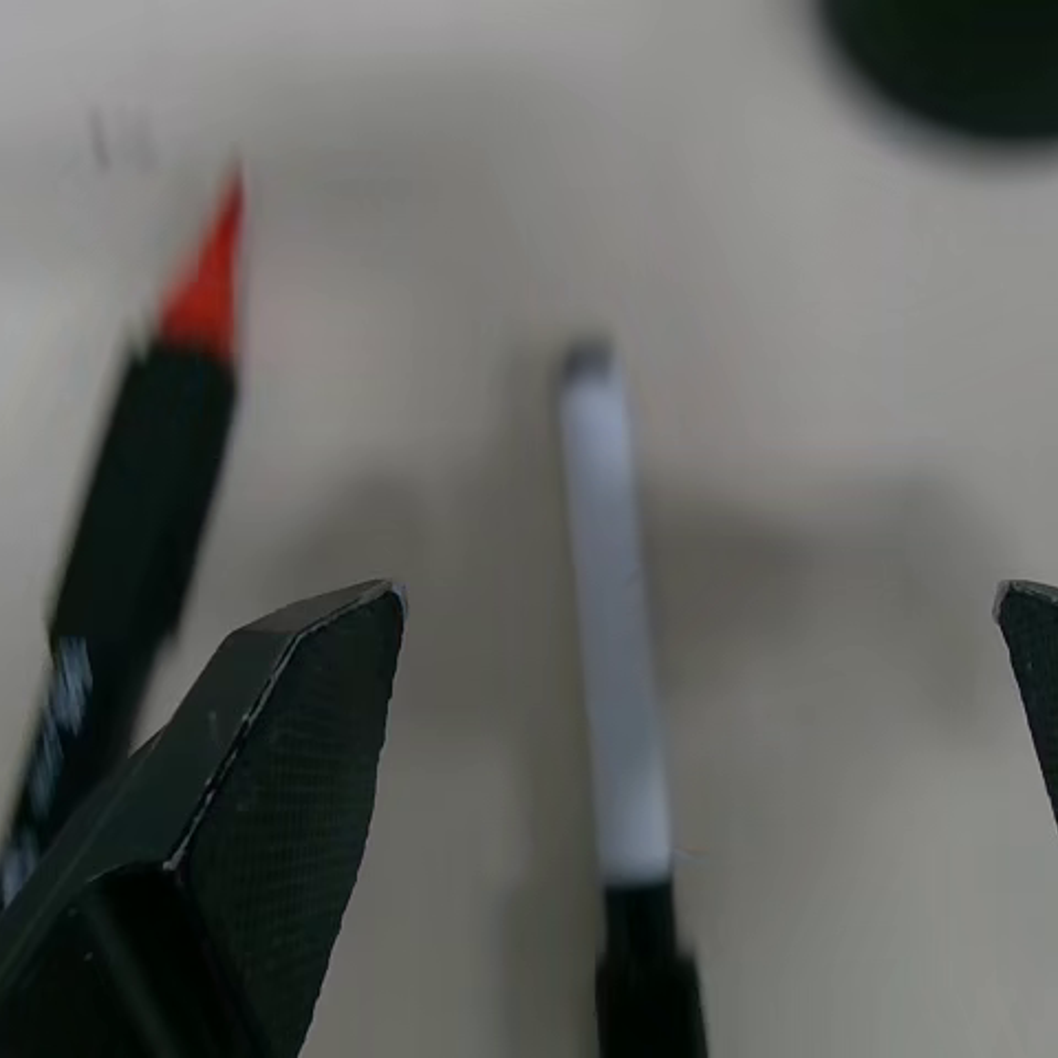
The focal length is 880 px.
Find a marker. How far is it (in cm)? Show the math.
Pixel: (128, 567)
Edges: (73, 544), (188, 576)
Size in pixels = √((188 − 73)² + (576 − 544)²) = 119 px
Real size ≈ 1.7 cm
Distance from the camera = focal length × real size / size in pixels = 880 × 1.7 / 119 = 12.6 cm
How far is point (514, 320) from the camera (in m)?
0.131
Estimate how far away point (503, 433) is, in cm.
12.7
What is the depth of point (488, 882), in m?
0.109
